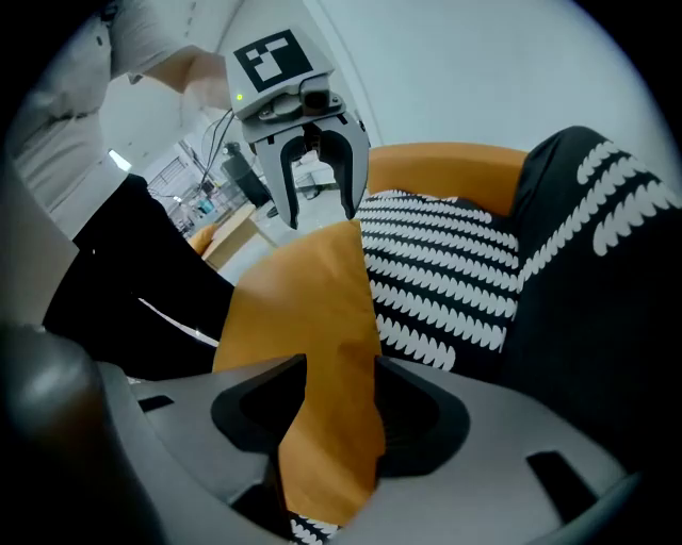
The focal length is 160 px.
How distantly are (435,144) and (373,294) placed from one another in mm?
484

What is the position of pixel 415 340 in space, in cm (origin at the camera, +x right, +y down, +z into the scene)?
(12.8, 11.0, 25.3)

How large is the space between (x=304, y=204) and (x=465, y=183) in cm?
170.8

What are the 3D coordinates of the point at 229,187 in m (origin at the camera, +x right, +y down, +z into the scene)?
(-2.234, -1.792, 2.592)

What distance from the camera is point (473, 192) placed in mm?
347

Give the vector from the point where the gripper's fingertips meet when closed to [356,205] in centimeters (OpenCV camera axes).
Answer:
(2.3, -12.6, 5.0)

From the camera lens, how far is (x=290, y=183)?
0.14 metres

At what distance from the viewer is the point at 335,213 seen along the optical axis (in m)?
1.35

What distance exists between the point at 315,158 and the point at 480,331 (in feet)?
6.25

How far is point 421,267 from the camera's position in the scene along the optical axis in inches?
12.93

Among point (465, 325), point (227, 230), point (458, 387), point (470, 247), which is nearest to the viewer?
point (458, 387)

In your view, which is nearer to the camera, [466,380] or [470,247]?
[466,380]

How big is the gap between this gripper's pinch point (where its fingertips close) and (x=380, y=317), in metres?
0.21

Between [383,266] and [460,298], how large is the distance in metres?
0.18

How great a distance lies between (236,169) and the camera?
188.7 centimetres

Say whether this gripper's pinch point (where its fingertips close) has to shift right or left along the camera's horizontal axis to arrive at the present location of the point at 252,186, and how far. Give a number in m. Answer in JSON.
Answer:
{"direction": "left", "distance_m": 1.529}

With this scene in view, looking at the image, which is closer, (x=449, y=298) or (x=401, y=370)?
(x=401, y=370)

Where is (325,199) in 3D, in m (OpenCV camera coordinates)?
(-0.166, -0.827, 1.604)

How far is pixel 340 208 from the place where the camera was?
1.37 m

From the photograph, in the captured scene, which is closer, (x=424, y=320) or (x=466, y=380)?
(x=466, y=380)

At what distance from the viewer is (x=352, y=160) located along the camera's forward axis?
0.13 meters

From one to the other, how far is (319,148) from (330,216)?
1.26 meters

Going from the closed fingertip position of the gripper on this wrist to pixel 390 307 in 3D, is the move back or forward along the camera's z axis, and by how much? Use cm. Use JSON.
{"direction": "forward", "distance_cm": 19.7}

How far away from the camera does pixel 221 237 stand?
36.30 inches

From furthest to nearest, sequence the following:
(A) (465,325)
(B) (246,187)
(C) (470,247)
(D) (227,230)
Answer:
(B) (246,187), (D) (227,230), (C) (470,247), (A) (465,325)

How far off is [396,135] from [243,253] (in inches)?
71.99

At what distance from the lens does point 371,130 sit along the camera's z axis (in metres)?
0.92
